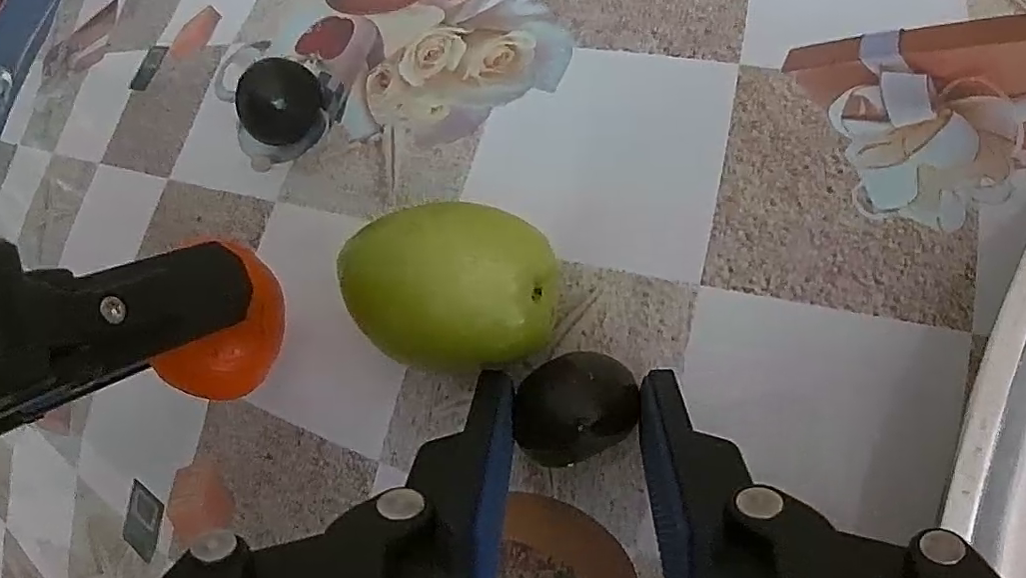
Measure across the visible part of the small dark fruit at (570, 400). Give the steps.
Real size ≈ 2.1 cm
Opposite edges: (550, 359), (597, 454)
Apparent size = √((597 − 550)² + (454 − 359)²) = 106 px
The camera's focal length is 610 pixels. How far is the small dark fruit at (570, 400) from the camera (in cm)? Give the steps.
Depth = focal length × real size / apparent size = 610 × 2.1 / 106 = 12.1 cm
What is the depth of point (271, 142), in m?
0.179
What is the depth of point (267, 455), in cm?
14.9
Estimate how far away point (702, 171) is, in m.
0.147
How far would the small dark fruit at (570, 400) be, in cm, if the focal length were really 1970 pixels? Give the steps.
Depth = focal length × real size / apparent size = 1970 × 2.1 / 106 = 39.0 cm
